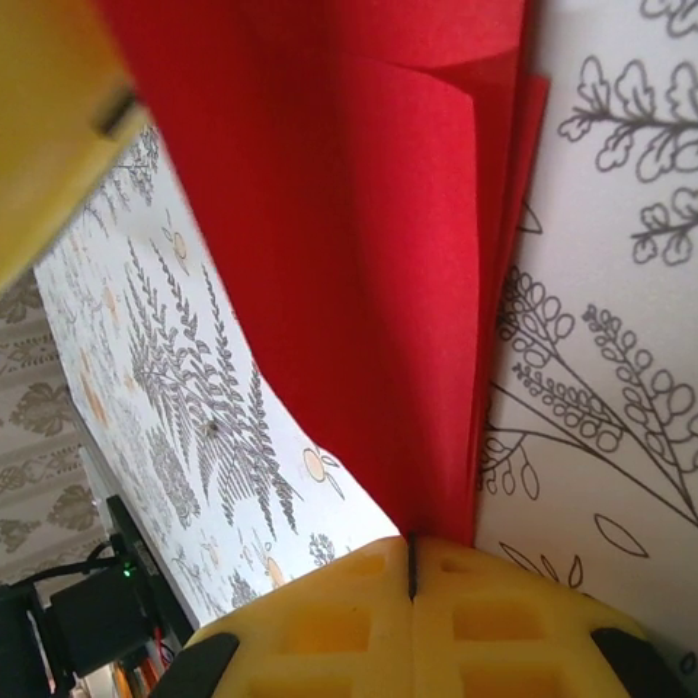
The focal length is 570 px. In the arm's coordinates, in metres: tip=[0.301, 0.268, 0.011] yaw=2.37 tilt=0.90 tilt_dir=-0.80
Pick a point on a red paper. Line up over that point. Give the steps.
Red paper: pixel (336, 131)
Where the gripper would land: (431, 554)
Gap right in the picture ≈ -0.008 m
Gap up in the picture ≈ 0.067 m
Picture right, in the arm's axes = (cos(yaw), sin(yaw)) = (cos(2.37), sin(2.37)) = (-0.717, 0.697)
Picture up, in the arm's axes = (-sin(yaw), cos(yaw)) = (-0.697, -0.717)
Move = gap right × picture right + gap up × picture up = -0.008 × (-0.717, 0.697) + 0.067 × (-0.697, -0.717) = (-0.041, -0.054) m
Target = tip + move = (0.301, 0.268) + (-0.041, -0.054) = (0.260, 0.214) m
Length of the move = √((-0.041)² + (-0.054)²) = 0.068 m
Already lined up (within 0.02 m)? 0.068 ≥ 0.02, so no
